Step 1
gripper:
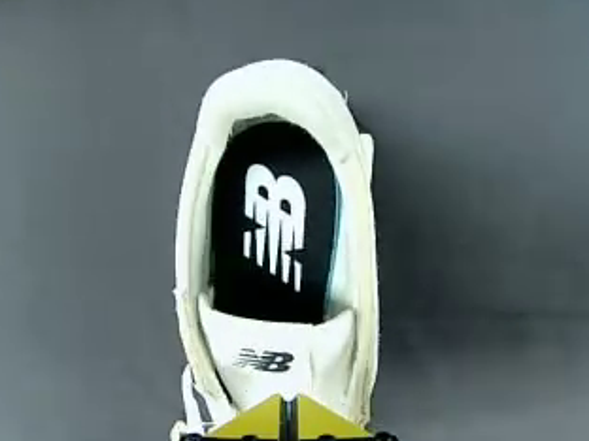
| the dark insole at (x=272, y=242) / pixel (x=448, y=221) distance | 4.3in |
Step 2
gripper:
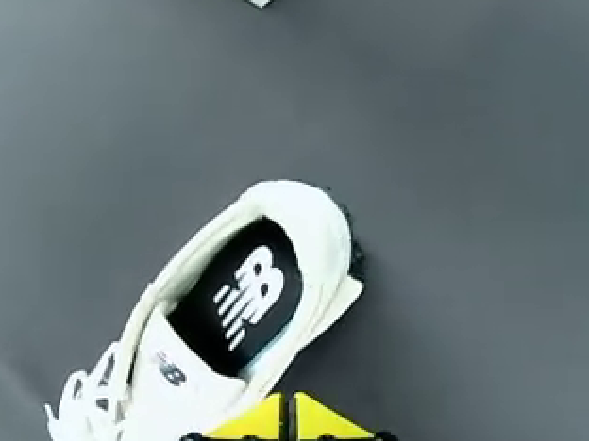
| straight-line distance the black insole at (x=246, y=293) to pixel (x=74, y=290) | 6.0in |
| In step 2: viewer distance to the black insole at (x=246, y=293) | 8.9in |
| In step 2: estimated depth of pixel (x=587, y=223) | 10.0in |
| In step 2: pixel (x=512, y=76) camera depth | 10.9in |
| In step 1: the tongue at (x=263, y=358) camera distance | 5.0in |
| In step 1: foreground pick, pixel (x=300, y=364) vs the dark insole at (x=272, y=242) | Pixel (x=300, y=364) |
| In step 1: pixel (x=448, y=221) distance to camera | 8.9in |
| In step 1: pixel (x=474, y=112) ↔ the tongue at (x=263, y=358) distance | 7.5in |
